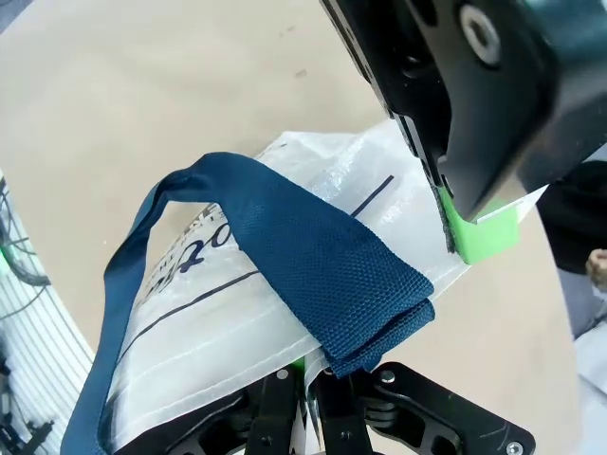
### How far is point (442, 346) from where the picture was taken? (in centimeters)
37.1 cm

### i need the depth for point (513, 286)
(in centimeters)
35.6 cm

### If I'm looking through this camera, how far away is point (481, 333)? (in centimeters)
36.4 cm

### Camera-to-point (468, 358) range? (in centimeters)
36.8 cm

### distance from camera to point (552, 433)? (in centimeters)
35.2 cm

